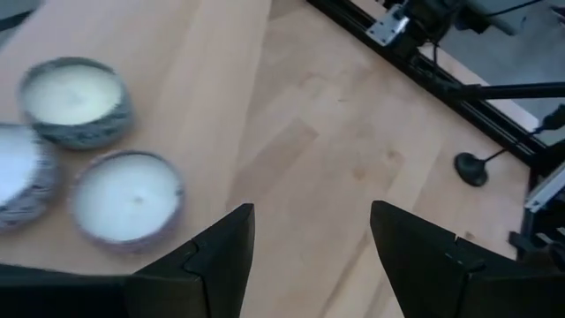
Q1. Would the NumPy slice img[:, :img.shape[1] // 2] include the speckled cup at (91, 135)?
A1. yes

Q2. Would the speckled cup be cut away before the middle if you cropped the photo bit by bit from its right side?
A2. no

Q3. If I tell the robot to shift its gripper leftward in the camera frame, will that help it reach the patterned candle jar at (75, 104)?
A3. yes

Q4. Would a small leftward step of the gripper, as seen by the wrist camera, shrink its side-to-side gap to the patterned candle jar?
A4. yes

